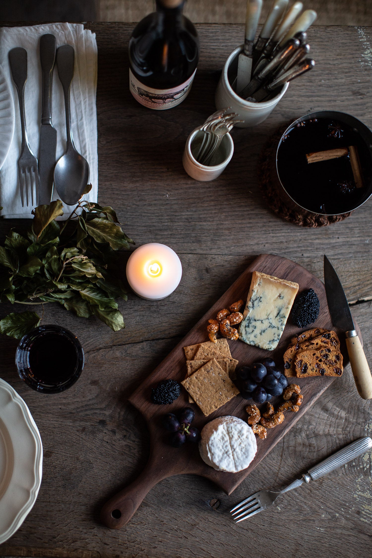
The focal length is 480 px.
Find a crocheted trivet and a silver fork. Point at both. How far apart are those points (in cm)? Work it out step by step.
Crocheted trivet: at (275, 196), depth ≈ 64.3 cm
Silver fork: at (25, 152), depth ≈ 61.3 cm
Offset in the image plane ≈ 33.2 cm
Depth offset = 64.3 - 61.3 = 3.0 cm
Total distance = √(offset in the image plane² + depth offset²) = √(33.2² + 3.0²) = 33.3 cm
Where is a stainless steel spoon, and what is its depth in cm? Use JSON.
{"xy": [71, 158], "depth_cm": 61.8}
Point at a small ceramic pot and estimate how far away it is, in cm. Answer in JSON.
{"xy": [238, 103], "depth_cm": 57.9}
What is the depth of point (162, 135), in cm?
65.2
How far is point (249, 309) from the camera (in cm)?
63.5
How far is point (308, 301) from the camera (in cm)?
63.5
